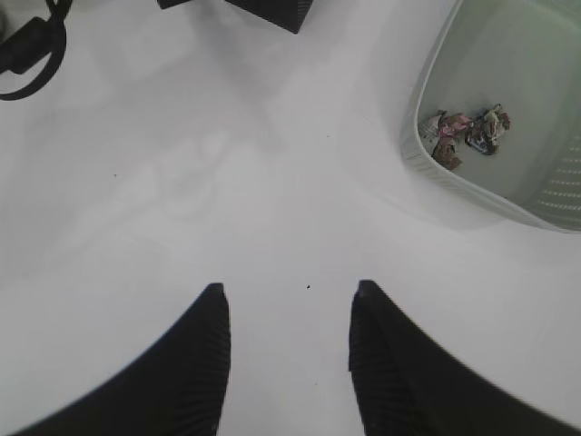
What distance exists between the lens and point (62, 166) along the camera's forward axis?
1.232 feet

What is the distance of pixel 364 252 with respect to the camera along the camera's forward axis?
0.372 metres

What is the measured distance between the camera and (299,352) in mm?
368

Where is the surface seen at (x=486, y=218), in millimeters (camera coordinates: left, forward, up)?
(-161, 373, -14)

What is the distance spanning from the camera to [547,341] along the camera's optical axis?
36.8cm

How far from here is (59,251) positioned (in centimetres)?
37.2

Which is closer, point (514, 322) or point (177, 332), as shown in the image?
point (177, 332)

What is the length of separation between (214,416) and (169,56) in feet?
1.114

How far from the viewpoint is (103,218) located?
14.70 inches

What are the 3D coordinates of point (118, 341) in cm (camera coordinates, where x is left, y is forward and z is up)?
(14.3, 36.8, -11.5)

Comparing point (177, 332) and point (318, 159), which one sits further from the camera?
point (318, 159)

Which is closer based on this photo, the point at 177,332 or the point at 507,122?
the point at 177,332

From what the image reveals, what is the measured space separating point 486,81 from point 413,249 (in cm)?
15.4

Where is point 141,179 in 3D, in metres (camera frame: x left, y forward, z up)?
(0.127, 0.375, 0.018)

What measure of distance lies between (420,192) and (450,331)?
11.7 cm

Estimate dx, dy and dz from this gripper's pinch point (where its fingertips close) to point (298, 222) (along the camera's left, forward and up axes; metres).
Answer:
(-0.006, 0.252, 0.008)

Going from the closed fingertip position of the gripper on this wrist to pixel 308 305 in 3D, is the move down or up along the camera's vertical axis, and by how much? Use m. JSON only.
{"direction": "down", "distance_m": 0.061}

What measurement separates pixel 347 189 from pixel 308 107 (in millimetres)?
77

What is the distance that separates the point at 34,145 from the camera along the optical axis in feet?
1.235

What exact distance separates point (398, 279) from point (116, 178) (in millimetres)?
250

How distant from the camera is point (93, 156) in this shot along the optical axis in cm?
37.6

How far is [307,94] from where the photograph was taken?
1.241 ft

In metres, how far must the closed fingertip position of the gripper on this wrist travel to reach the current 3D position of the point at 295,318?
0.258

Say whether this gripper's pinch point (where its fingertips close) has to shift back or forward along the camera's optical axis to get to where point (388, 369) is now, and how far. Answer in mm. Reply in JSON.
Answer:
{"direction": "back", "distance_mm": 37}

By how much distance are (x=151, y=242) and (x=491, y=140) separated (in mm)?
289
